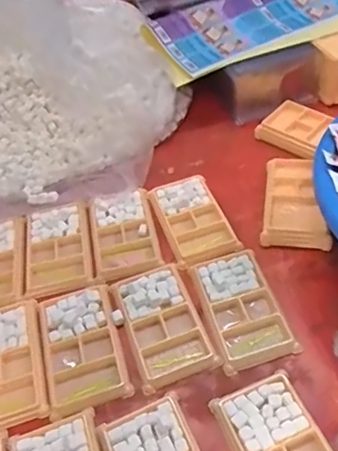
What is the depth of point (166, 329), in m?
0.519
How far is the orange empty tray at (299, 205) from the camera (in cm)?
62.5
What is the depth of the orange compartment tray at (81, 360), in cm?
51.3
